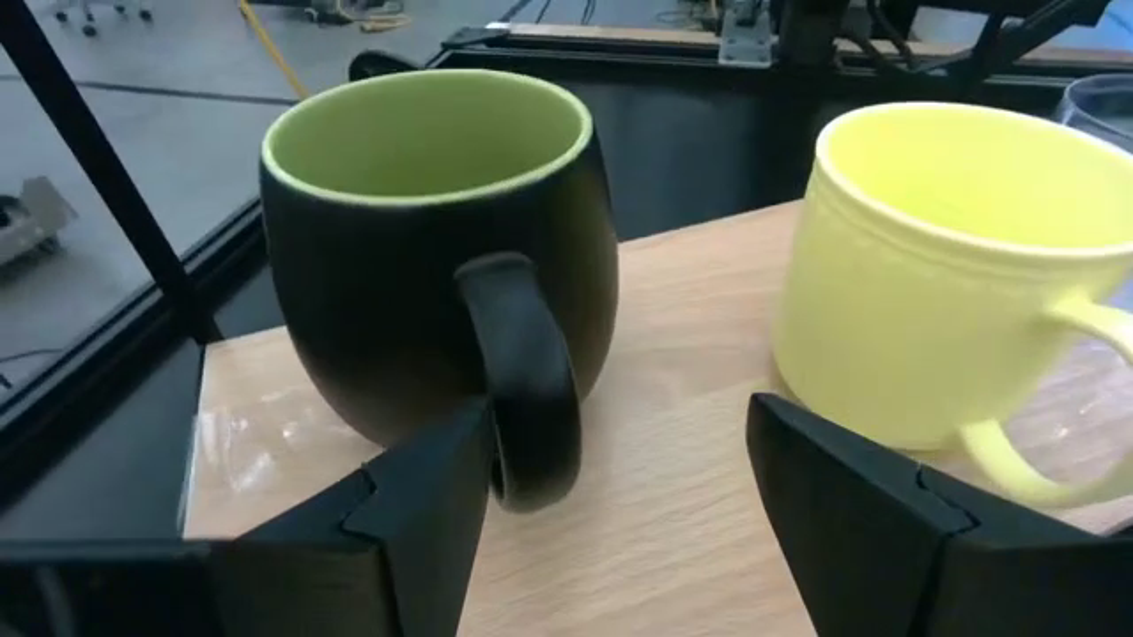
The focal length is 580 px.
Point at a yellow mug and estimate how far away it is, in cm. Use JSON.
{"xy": [949, 266], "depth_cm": 14.3}
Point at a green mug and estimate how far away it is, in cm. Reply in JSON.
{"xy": [434, 248], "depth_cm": 12.7}
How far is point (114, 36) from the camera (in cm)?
365.8
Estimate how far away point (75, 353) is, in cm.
28.8
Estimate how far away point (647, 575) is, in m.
0.170
